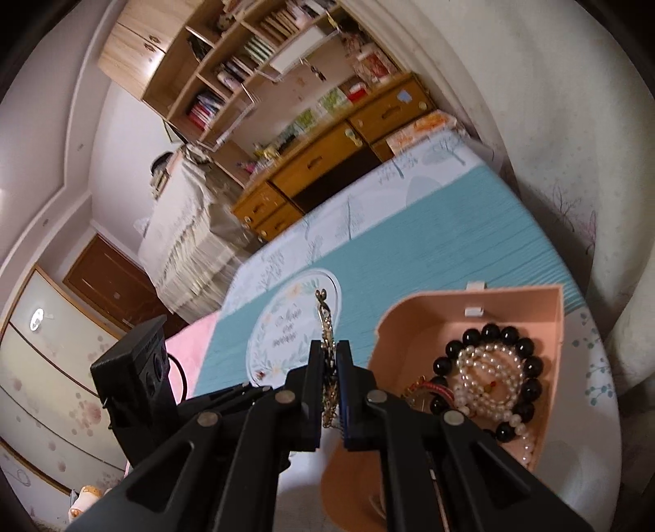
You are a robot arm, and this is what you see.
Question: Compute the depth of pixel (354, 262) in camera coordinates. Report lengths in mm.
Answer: That's 339 millimeters.

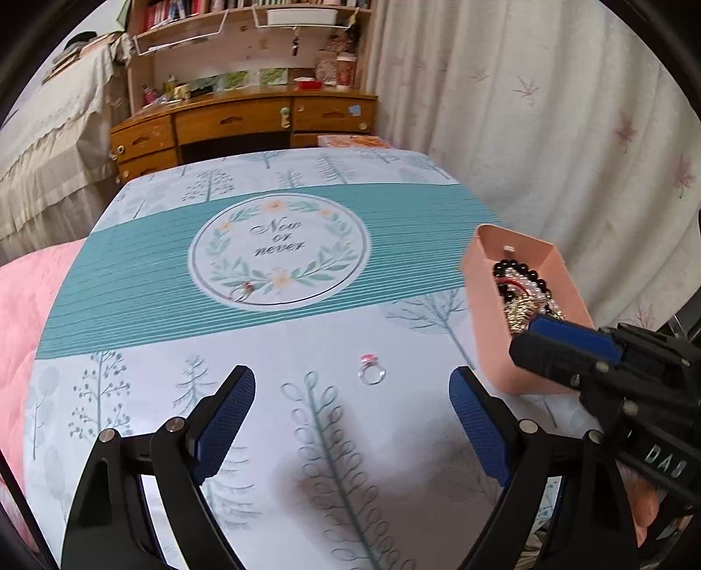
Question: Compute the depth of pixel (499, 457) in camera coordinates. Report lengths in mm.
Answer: That's 62 millimeters.

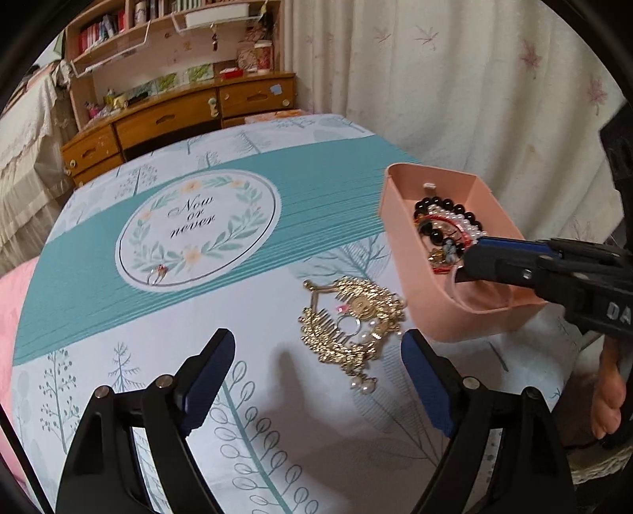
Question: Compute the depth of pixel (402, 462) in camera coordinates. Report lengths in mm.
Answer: That's 105 millimeters.

